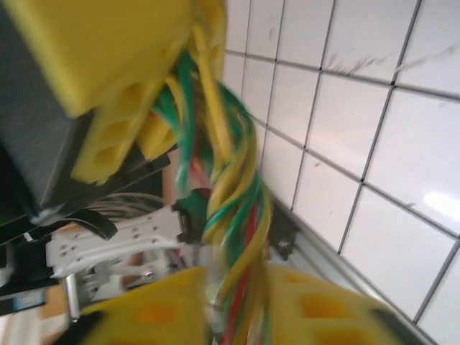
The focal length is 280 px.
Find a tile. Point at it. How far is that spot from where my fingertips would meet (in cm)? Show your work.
Where the fingertips would meet: pixel (236, 280), depth ≈ 9.3 cm
Tile: pixel (395, 248), depth ≈ 27.3 cm
Forward = object depth - fingertip depth = 27.3 - 9.3 = 18.0 cm
Right of the fingertips ≈ 15.9 cm
Down from the fingertips ≈ 3.6 cm
Distance = √(forward² + right² + down²) = √(18.0² + 15.9² + 3.6²) = 24.3 cm
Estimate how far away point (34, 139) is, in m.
0.071
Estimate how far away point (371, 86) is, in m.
0.277
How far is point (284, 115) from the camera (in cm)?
41.5
